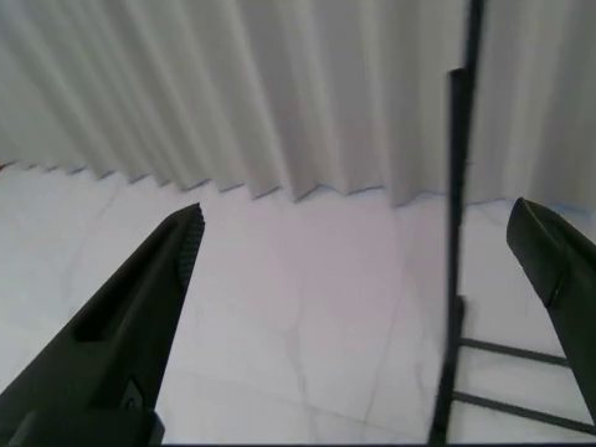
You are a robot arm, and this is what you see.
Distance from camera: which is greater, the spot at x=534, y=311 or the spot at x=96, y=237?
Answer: The spot at x=96, y=237
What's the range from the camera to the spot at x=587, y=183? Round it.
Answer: 115 centimeters
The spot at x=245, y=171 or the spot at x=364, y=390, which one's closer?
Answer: The spot at x=364, y=390
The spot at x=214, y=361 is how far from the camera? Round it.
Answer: 115 centimeters
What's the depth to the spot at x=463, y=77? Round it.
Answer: 47 centimeters
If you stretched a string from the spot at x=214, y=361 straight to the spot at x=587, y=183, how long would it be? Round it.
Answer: 123 centimeters
